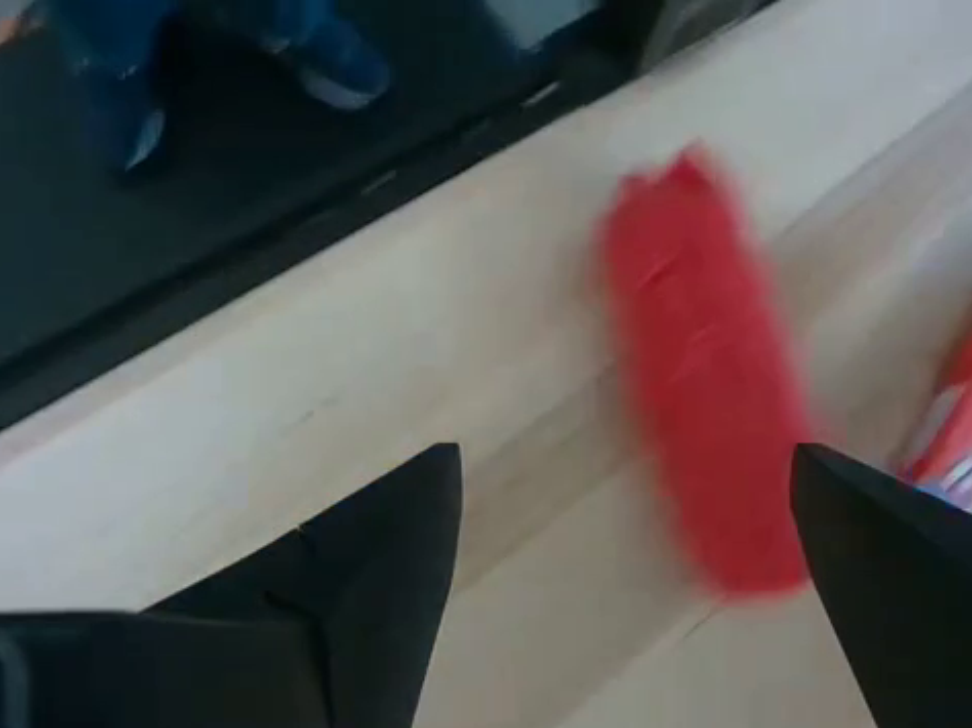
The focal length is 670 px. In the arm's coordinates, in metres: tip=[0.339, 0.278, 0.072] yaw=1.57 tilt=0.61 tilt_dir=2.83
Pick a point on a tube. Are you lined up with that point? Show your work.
Tube: at (704, 400)
Where the gripper would land if it went straight down: (558, 498)
Gap right in the image ≈ 0.032 m
Gap up in the image ≈ 0.024 m
Image right, in the arm's axes = (cos(yaw), sin(yaw)) = (cos(1.57), sin(1.57)) = (0.001, 1.000)
Image up, in the arm's axes = (-sin(yaw), cos(yaw)) = (-1.000, 0.001)
Move = gap right * image right + gap up * image up = 0.032 * (0.001, 1.000) + 0.024 * (-1.000, 0.001) = (-0.024, 0.032) m
Target = tip + move = (0.339, 0.278) + (-0.024, 0.032) = (0.315, 0.310) m
Distance to move = sqrt((-0.024)^2 + 0.032^2) = 0.040 m
Lined up (within 0.02 m)? 0.040 >= 0.02, so no
